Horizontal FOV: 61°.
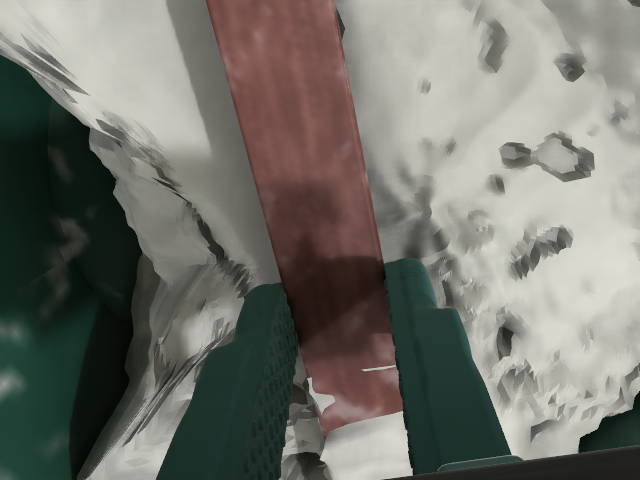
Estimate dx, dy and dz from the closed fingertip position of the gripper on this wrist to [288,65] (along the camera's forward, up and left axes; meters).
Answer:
(-0.025, 0.058, 0.013)

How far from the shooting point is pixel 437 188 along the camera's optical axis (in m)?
0.159

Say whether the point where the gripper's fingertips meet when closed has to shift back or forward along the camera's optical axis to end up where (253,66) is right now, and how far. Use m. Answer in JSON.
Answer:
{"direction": "back", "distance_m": 0.024}

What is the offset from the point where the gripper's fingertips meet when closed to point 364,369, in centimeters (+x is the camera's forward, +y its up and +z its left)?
(0.2, -1.9, -0.7)

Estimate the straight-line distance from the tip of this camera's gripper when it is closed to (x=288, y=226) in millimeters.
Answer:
27

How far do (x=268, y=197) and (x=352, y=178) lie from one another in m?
0.022

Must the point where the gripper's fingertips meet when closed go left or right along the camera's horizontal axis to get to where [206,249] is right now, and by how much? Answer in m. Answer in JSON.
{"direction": "left", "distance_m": 0.044}

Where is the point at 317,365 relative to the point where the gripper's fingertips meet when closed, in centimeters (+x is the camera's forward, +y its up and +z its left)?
(0.3, -1.8, 0.6)

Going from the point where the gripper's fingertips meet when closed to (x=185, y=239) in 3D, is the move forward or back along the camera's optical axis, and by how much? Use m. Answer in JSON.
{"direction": "forward", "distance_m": 0.037}

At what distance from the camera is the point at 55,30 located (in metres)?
0.150

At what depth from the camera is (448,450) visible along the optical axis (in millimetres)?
80

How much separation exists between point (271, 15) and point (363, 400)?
106mm

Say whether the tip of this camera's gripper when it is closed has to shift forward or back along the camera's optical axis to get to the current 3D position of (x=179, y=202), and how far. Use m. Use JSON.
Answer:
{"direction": "forward", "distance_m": 0.032}

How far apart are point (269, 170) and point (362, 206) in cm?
2.5

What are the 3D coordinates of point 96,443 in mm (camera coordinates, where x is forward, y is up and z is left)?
(222, -83, 92)

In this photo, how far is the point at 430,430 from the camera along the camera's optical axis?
8.5 cm

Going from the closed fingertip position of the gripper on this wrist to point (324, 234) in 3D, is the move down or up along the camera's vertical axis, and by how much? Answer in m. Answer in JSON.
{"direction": "up", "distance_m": 0.019}

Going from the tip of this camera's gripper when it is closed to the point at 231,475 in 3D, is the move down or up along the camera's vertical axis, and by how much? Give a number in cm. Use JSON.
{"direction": "down", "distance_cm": 2.0}

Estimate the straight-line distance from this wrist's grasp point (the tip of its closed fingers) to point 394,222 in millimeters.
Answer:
31

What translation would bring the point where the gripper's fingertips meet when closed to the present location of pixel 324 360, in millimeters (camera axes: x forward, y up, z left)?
(2, -17, 4)
